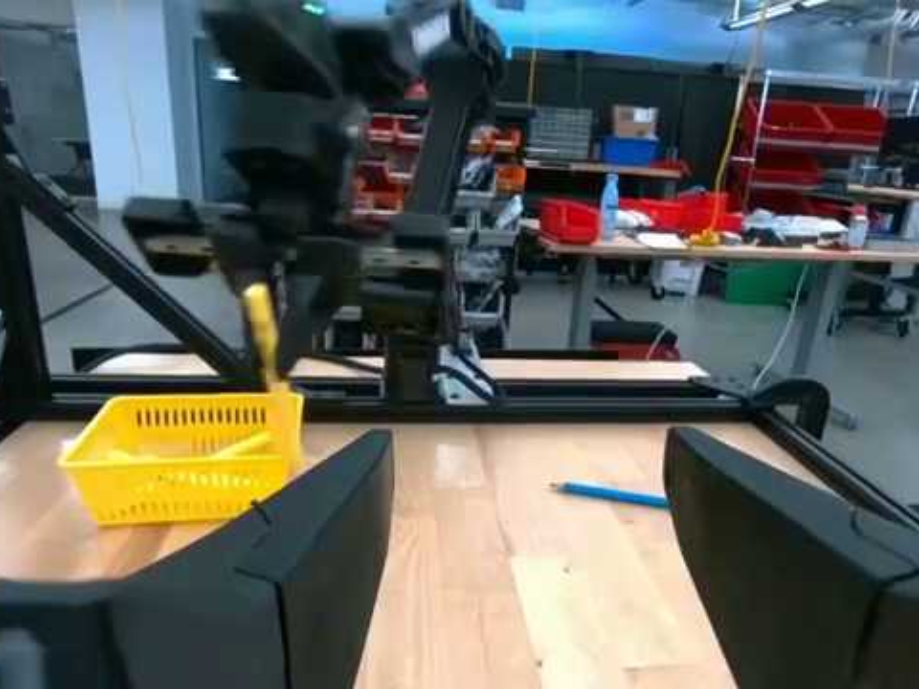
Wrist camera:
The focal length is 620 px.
I need to move sideways to line up with the blue pen at (577, 488), and the move is 7.7 centimeters to the right.
With respect to the gripper tips, the lateral displacement of the yellow basket at (148, 475) is 23.1 centimeters to the left.
Counting only the direction the gripper points, the yellow basket at (148, 475) is ahead of the jaw tips by 26.5 centimeters.
The remaining forward travel before the fingers are even with the blue pen at (577, 488) is 33.8 centimeters.
